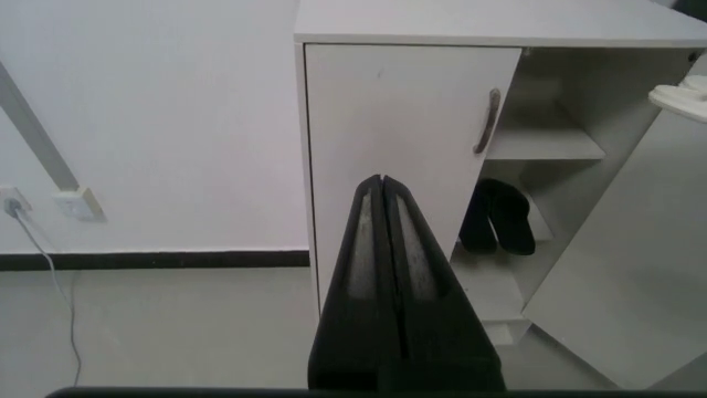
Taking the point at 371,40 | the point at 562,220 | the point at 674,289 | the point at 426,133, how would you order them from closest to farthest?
the point at 371,40
the point at 426,133
the point at 674,289
the point at 562,220

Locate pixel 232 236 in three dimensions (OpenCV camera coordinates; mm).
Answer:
(-313, 84, 931)

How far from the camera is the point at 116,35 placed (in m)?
0.588

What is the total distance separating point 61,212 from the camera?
846mm

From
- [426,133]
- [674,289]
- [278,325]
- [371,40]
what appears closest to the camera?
[371,40]

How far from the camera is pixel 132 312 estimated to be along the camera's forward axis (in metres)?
0.912

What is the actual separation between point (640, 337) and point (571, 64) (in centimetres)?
49.7

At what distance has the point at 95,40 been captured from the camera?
59.0cm

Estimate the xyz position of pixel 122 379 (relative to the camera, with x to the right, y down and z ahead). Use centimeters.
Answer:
(-51.0, 38.7, 78.5)

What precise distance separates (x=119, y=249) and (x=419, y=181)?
2.791ft

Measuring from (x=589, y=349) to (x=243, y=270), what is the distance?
0.833m

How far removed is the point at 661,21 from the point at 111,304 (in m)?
1.205

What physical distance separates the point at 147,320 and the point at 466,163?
2.826 feet

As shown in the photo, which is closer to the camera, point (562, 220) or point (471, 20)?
point (471, 20)

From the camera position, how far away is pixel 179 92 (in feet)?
2.163

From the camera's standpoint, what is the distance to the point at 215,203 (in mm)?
852

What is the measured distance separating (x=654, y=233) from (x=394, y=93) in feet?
1.485

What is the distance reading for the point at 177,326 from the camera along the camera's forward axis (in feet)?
2.920

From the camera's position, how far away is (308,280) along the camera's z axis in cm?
98.8

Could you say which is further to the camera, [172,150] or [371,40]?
[172,150]

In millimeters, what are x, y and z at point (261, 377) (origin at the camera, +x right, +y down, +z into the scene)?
(-211, 397, 819)

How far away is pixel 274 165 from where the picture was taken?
0.781 meters

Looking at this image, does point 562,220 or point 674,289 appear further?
point 562,220
